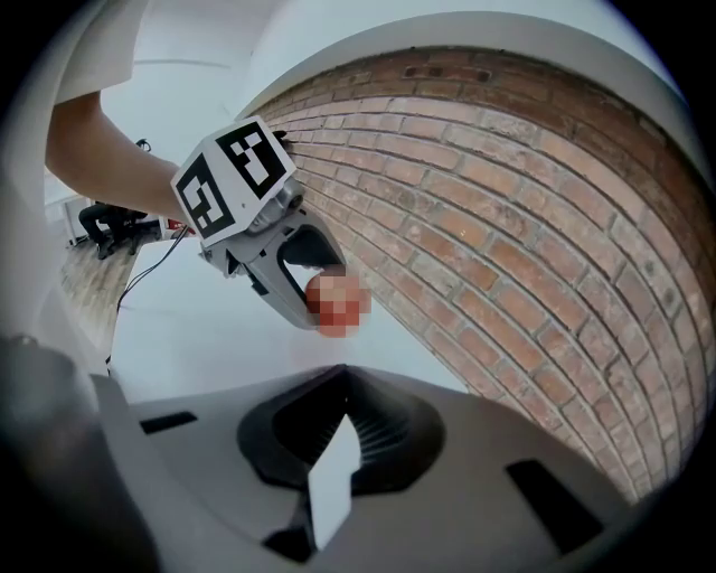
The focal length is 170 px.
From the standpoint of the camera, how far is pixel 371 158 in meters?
0.397

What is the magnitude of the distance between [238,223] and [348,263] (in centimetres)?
44.7

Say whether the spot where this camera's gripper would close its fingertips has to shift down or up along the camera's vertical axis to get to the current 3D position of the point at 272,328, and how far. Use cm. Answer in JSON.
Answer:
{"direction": "down", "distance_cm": 3.1}

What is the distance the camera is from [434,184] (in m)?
0.308

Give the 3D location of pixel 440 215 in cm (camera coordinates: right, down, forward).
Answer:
(18.4, -14.6, 31.7)

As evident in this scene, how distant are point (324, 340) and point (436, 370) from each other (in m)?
0.264

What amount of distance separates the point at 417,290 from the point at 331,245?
260 mm

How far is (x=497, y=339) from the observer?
0.272 meters

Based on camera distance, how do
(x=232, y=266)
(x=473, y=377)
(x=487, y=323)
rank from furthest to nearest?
(x=473, y=377), (x=487, y=323), (x=232, y=266)

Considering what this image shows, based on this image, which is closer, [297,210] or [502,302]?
[297,210]

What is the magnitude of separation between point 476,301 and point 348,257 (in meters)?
0.374

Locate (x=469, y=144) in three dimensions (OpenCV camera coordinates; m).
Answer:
(0.229, -0.276, 0.235)

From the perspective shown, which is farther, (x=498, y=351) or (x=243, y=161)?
(x=498, y=351)

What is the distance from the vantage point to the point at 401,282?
41.8 cm

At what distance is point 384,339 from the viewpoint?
1.218 ft

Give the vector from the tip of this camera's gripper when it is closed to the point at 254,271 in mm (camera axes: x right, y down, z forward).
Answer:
(-77, -65, 26)

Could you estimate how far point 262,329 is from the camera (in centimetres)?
29.1

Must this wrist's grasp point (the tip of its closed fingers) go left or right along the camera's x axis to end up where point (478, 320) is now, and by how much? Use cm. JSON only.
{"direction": "right", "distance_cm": 26.6}

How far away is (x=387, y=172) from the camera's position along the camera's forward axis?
37.7cm

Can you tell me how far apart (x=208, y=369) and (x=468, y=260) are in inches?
19.56

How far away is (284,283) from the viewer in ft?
0.494

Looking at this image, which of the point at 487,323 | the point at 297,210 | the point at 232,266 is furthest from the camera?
the point at 487,323

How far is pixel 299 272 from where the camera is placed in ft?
1.558

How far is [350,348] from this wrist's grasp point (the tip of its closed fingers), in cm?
23.1

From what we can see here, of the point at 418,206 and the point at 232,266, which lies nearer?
the point at 232,266

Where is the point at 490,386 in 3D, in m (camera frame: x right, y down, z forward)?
(0.312, 0.230, 0.284)

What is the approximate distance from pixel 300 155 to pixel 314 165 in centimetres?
15.3
